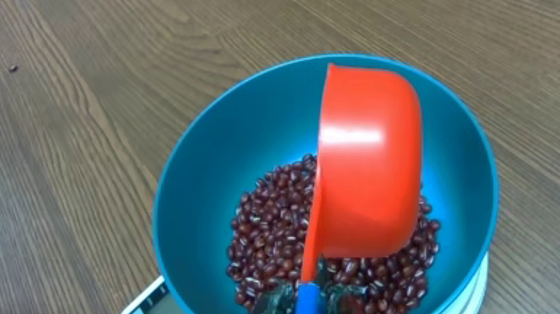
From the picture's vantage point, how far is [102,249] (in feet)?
1.195

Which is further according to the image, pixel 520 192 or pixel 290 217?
pixel 520 192

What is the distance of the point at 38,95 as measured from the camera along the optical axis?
1.603 feet

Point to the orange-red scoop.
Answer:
(368, 169)

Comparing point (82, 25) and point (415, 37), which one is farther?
point (82, 25)

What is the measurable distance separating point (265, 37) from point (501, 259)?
29.3 cm

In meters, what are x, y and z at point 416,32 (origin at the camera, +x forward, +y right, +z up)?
(0.414, 0.124, 0.112)

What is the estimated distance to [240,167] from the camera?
300 mm

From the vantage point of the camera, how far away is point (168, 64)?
0.469 metres

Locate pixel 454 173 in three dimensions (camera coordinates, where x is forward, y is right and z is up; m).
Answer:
(0.250, 0.095, -0.009)

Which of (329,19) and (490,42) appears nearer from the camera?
(490,42)

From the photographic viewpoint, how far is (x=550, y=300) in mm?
265

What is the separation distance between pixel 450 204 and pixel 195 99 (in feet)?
0.838

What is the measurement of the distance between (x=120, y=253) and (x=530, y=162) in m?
0.302

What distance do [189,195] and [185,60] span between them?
0.233 metres

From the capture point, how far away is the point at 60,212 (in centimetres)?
39.5

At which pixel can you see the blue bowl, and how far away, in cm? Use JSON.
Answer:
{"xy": [195, 199], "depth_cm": 27.1}

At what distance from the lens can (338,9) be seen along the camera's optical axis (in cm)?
45.7

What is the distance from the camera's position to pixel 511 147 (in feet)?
1.071
